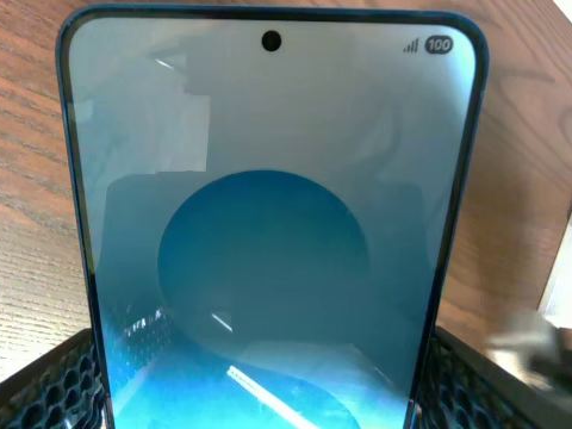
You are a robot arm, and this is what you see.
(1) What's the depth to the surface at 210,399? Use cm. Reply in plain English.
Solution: The camera sees the surface at 210,399 at a depth of 9.1 centimeters.
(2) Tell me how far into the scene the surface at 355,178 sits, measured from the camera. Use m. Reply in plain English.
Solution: The surface at 355,178 sits 0.076 meters from the camera.
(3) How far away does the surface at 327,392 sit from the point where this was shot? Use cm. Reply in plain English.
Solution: From the lens, the surface at 327,392 is about 9.2 centimeters away.
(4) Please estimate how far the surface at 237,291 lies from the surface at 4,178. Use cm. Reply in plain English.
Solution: The distance of the surface at 237,291 from the surface at 4,178 is about 18.1 centimeters.
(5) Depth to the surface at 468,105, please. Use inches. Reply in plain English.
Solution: The surface at 468,105 appears at a camera distance of 2.9 inches.
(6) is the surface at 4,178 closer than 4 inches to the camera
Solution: No.
